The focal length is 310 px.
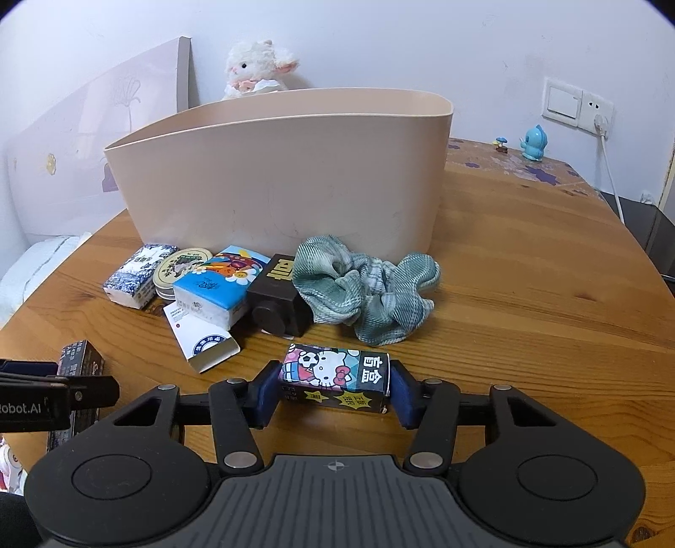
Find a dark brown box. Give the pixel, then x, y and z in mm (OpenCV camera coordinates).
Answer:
(278, 295), at (-32, -2, 177)

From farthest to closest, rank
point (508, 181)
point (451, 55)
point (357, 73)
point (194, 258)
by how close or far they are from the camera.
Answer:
point (357, 73)
point (451, 55)
point (508, 181)
point (194, 258)

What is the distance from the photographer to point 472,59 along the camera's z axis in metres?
0.431

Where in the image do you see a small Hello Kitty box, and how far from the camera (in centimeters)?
(336, 376), 12.9 centimeters

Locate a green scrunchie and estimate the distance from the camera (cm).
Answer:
[367, 290], 17.0 cm

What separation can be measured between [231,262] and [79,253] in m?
0.284

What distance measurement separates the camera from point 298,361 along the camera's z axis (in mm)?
136

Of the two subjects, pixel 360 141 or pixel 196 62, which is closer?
pixel 360 141

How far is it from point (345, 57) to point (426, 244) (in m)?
0.525

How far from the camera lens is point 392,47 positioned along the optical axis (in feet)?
1.519

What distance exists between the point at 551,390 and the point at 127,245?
414mm

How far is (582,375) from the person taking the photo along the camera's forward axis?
0.498 ft

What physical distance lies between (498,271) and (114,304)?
0.327m

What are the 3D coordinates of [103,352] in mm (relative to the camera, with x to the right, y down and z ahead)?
(-173, 41, 189)

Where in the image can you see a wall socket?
[597,118]

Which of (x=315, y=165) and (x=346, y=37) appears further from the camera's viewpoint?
(x=346, y=37)

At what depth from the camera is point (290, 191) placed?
0.625ft

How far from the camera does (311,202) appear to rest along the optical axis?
0.638 ft

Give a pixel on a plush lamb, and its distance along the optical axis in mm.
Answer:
(257,69), 465 mm

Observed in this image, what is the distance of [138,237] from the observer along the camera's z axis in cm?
31.7

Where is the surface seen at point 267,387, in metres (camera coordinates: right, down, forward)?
(-0.024, 0.032, 0.109)

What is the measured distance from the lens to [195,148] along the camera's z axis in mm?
177

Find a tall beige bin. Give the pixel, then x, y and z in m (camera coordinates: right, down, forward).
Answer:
(287, 177), at (-0.029, -0.074, 0.183)
